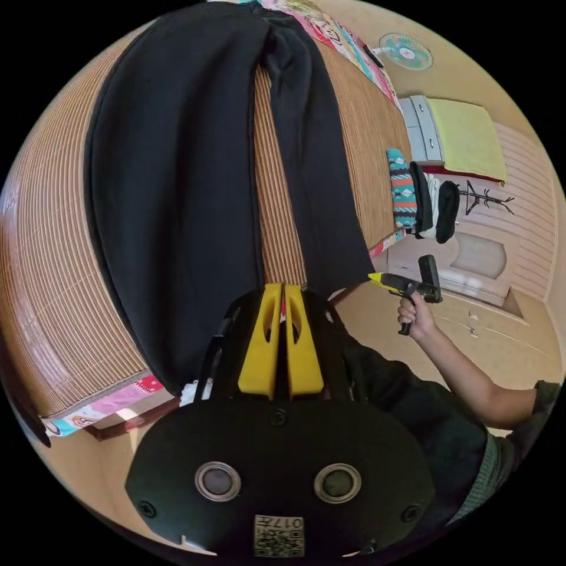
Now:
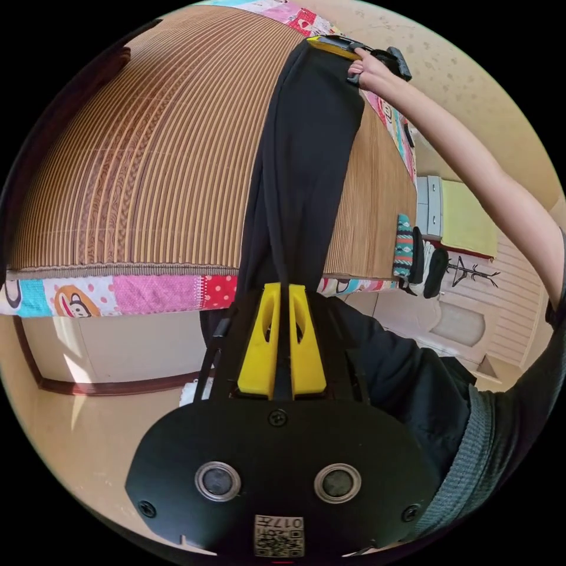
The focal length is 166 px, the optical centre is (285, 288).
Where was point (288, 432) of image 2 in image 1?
on the gripper
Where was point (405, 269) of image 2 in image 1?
[410, 218]
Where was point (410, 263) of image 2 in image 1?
[414, 209]
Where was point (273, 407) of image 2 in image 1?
on the gripper
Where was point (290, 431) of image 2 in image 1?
on the gripper
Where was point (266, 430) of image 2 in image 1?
on the gripper
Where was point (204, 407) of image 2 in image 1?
on the gripper
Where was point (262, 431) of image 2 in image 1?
on the gripper
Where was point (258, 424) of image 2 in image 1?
on the gripper
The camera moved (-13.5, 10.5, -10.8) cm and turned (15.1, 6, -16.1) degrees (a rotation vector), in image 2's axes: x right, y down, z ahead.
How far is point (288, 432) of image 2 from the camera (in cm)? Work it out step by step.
In image 1: it moves with the camera, so can't triangulate
Depth by eye ≈ 4.2 cm
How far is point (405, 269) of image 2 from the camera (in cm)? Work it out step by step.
In image 1: (410, 218)
Lens distortion: too large to triangulate
Depth by eye ≈ 70.6 cm
